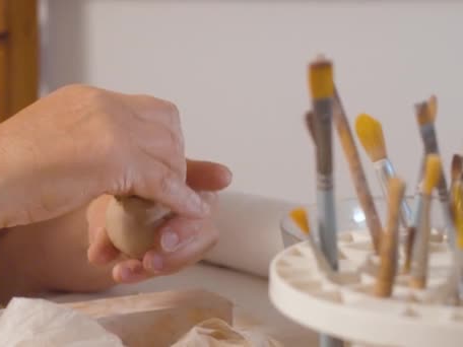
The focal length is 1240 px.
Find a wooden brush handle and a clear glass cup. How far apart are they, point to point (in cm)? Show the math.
Wooden brush handle: at (356, 171), depth ≈ 72.6 cm
Clear glass cup: at (355, 217), depth ≈ 82.2 cm
Gap across the image ≈ 3.4 cm
Depth gap = 82.2 - 72.6 = 9.6 cm
Straight-line distance = sqrt(gap across the image^2 + depth gap^2) = sqrt(3.4^2 + 9.6^2) = 10.2 cm
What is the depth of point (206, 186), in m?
1.109
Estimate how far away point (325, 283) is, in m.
0.690
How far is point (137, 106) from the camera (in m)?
1.031
